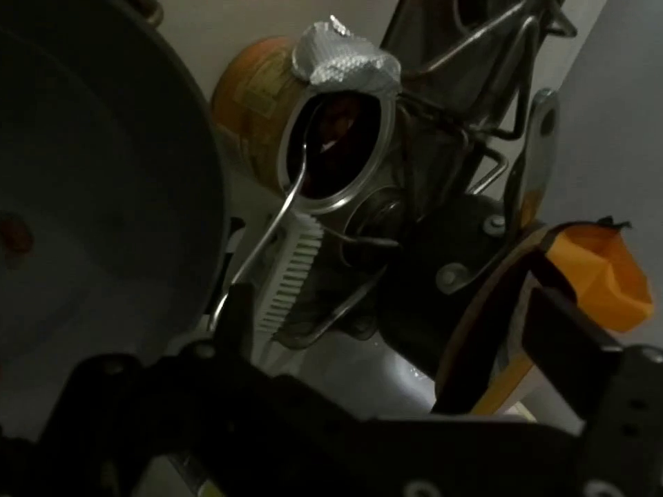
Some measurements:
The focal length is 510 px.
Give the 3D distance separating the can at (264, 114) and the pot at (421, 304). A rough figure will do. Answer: 21 cm
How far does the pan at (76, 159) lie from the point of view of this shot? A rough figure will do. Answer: 20 cm
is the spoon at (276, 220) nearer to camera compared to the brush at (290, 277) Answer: Yes
